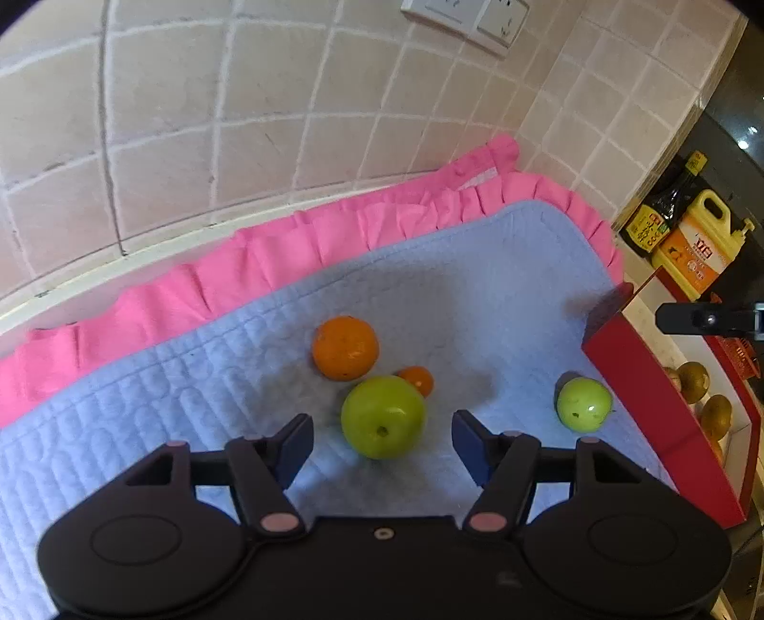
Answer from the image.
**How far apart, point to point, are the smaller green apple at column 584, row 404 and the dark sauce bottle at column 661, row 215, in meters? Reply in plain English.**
Measured in 3D, the distance from the smaller green apple at column 584, row 404 to the dark sauce bottle at column 661, row 215 is 0.548 meters.

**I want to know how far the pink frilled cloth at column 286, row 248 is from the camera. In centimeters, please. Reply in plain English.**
The z-distance from the camera to the pink frilled cloth at column 286, row 248 is 26.2 centimeters.

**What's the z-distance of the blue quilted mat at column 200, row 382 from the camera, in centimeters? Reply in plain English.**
The blue quilted mat at column 200, row 382 lies at roughly 19.1 centimeters from the camera.

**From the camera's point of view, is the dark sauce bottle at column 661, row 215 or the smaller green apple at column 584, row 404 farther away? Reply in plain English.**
For the smaller green apple at column 584, row 404 versus the dark sauce bottle at column 661, row 215, the deeper object is the dark sauce bottle.

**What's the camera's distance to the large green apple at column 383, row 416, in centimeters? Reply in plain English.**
From the viewpoint of this photo, the large green apple at column 383, row 416 is 18.3 centimeters away.

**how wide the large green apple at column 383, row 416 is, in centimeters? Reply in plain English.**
The estimated width of the large green apple at column 383, row 416 is 4.7 centimeters.

